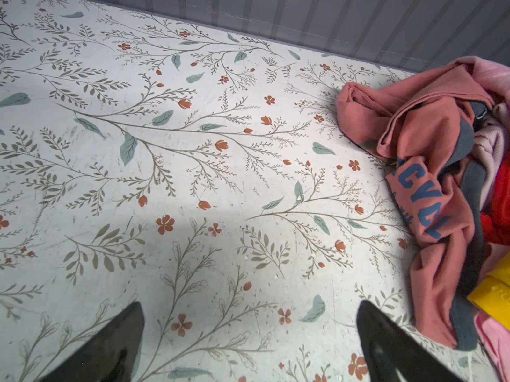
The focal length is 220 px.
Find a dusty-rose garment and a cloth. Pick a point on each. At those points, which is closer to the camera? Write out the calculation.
Dusty-rose garment: at (403, 121), depth ~ 24.4 cm
Cloth: at (490, 147), depth ~ 21.8 cm
Comparison: 21.8 < 24.4
Answer: cloth
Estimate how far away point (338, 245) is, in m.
0.218
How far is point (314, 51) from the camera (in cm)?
38.5
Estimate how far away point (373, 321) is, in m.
0.082
